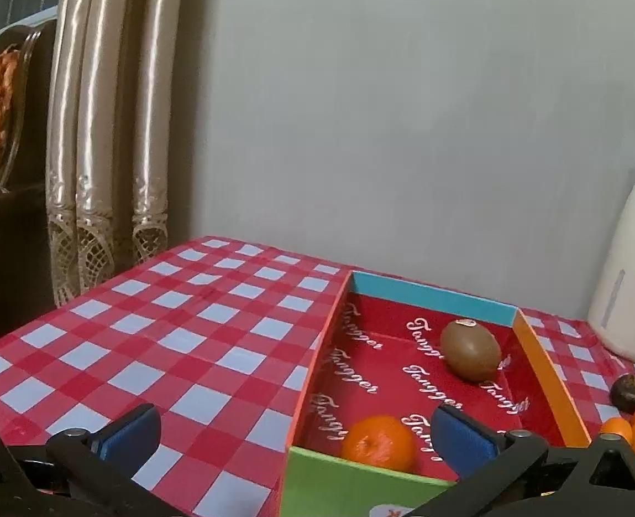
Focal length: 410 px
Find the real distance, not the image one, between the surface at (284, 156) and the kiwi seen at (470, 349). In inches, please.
Roughly 15.8 inches in a straight line.
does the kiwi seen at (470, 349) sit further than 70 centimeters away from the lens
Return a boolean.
False
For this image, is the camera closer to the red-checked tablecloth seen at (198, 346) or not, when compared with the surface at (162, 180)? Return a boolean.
True
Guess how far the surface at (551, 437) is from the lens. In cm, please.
That's 21.5 centimeters.
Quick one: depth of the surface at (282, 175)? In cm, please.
The depth is 60.2 centimeters.
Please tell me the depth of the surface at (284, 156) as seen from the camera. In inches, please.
Depth: 23.4 inches.
